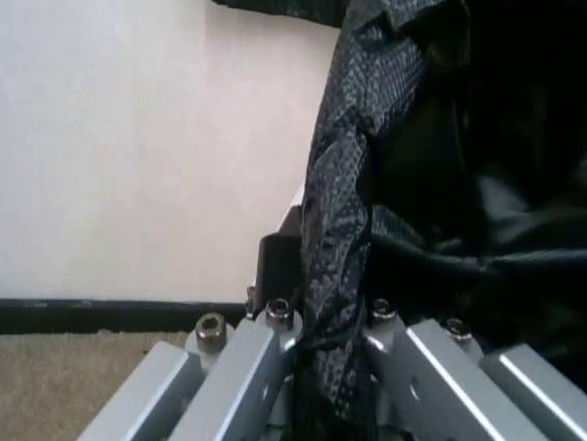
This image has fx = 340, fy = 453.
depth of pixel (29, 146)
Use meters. It's about 0.391 m away.
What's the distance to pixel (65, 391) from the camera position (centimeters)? Looks like 47.0 cm.
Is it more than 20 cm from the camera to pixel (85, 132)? Yes
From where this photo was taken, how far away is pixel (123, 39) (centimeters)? It's 35.9 cm away.
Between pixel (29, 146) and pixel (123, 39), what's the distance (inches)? Around 6.2 in.
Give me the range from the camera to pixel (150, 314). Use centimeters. The depth is 54.0 cm.
